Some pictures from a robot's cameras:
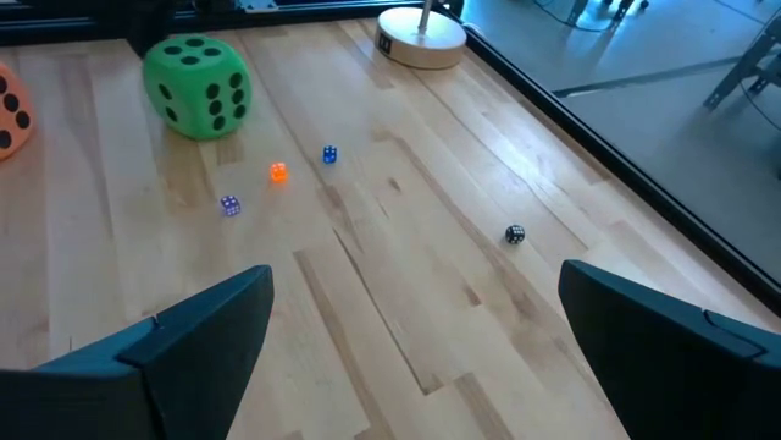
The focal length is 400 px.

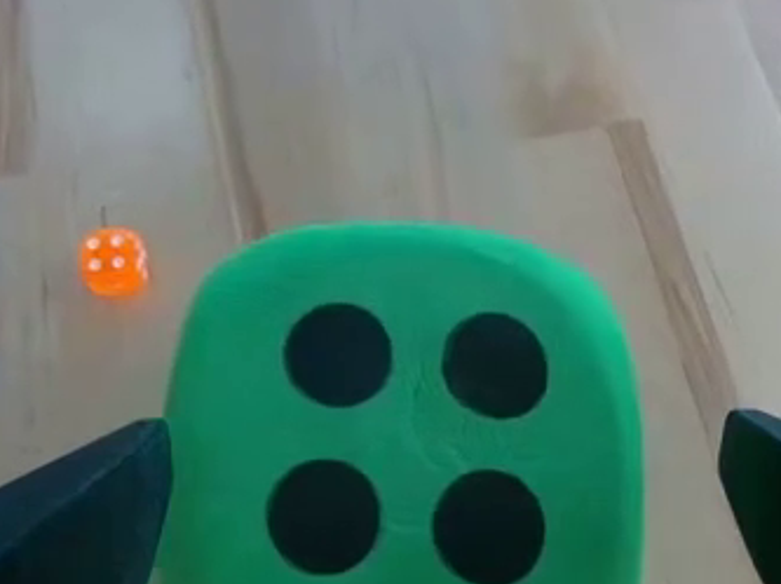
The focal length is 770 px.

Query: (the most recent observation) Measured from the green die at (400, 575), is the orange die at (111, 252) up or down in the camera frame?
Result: up
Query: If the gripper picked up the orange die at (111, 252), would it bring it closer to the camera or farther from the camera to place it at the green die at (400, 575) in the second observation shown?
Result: closer
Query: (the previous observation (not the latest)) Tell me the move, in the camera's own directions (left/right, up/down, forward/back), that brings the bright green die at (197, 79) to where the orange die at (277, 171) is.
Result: right 2.7 inches / down 3.3 inches / forward 1.1 inches
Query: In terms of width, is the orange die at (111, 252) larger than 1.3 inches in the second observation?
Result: no
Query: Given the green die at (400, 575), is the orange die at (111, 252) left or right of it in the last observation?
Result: left
